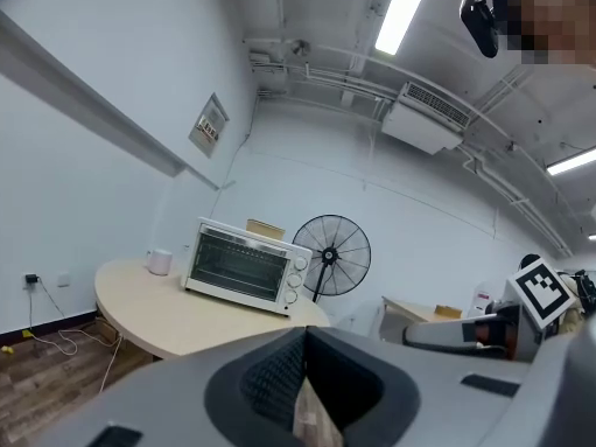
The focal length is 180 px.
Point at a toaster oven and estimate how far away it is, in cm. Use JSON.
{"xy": [243, 266], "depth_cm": 60.0}
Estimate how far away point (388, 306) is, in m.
1.99
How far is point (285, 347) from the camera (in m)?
0.08
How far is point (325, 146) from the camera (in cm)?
221.6
